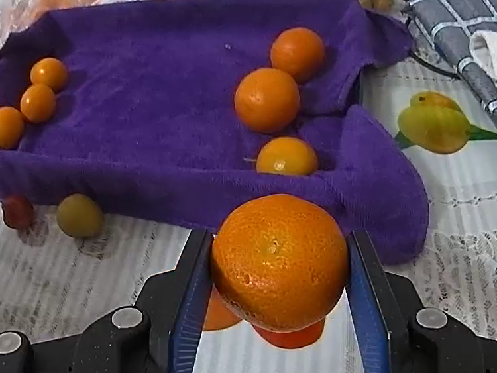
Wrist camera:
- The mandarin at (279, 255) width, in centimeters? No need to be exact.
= 4
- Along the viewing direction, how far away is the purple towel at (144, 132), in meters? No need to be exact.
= 0.28
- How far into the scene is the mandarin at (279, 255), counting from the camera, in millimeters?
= 100
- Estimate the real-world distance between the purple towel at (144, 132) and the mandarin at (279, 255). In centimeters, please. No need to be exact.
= 21
